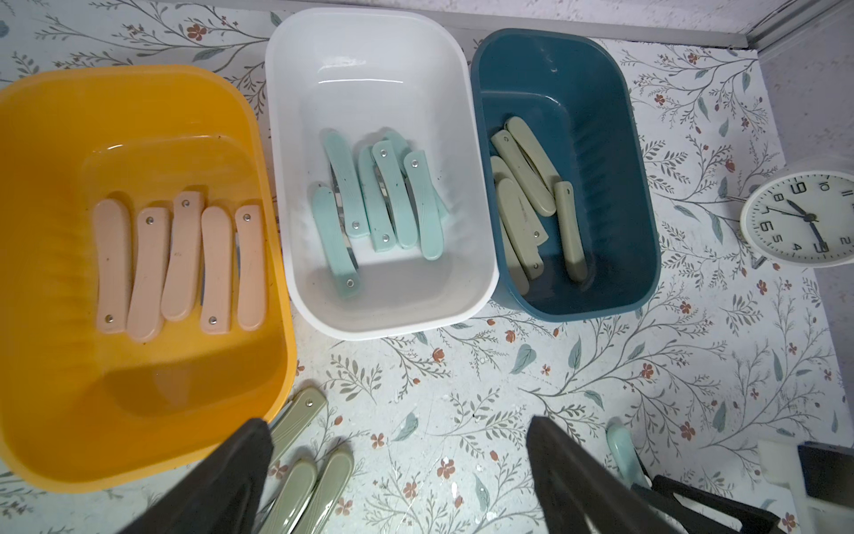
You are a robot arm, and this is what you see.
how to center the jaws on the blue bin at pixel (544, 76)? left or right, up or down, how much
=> right: 14.6cm, up: 11.2cm
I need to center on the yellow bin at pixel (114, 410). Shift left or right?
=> left
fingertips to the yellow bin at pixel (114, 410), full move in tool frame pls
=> left: 22.1cm, down: 10.6cm, forward: 9.3cm
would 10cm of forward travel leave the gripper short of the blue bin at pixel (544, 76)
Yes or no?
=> yes
